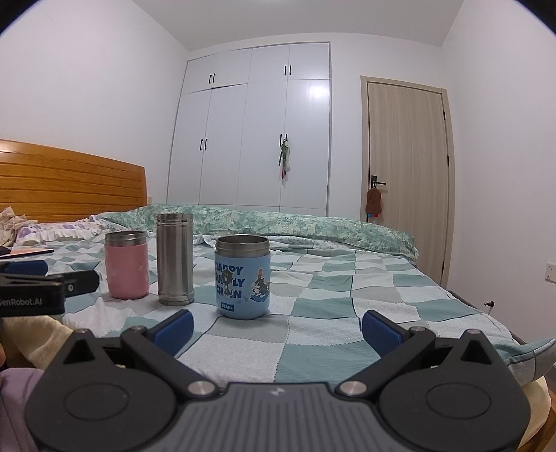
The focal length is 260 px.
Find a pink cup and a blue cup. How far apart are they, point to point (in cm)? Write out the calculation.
Pink cup: at (127, 264), depth ≈ 37.1 cm
Blue cup: at (242, 276), depth ≈ 33.6 cm
Difference in the image plane ≈ 20.1 cm
Depth difference = 37.1 - 33.6 = 3.5 cm
Total distance = sqrt(difference in the image plane^2 + depth difference^2) = sqrt(20.1^2 + 3.5^2) = 20.4 cm
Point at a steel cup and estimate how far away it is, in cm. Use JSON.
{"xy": [174, 259], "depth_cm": 37.8}
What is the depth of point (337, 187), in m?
2.203
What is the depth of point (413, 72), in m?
1.881
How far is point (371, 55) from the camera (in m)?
1.956
